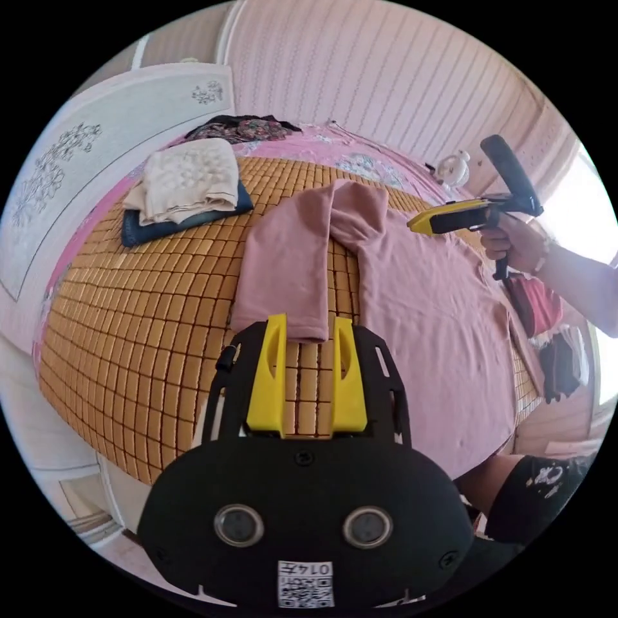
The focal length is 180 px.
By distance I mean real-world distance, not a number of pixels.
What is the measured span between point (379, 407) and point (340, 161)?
0.783m

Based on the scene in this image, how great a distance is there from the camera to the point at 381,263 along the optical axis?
0.308 m

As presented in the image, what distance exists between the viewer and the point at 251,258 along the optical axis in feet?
0.779

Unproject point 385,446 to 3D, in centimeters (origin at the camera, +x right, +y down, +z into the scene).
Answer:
(2.4, 4.3, 4.7)

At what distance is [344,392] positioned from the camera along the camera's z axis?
0.235ft

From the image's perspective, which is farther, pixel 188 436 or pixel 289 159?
pixel 289 159

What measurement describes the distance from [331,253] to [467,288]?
1.183ft

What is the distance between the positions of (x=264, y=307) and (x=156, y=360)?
15.8 cm

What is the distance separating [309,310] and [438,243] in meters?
0.414

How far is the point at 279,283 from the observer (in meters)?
0.233

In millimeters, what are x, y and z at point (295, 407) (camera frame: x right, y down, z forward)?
(-20, 103, 186)

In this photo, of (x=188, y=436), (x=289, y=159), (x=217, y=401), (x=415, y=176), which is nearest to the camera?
(x=217, y=401)

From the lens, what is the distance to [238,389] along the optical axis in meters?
0.070

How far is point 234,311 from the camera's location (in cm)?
20.9

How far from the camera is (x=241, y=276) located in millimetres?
227

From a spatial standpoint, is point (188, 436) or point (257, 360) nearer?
point (257, 360)

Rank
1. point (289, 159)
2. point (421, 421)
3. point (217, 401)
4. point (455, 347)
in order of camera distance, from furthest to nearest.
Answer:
point (289, 159) → point (455, 347) → point (421, 421) → point (217, 401)

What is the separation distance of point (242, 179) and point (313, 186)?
18.3 centimetres

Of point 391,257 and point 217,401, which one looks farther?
point 391,257

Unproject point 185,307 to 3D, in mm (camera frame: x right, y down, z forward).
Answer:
(-170, -10, 206)

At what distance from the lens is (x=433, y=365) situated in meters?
0.240

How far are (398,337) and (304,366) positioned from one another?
146 millimetres

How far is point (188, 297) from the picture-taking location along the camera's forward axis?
0.696 feet
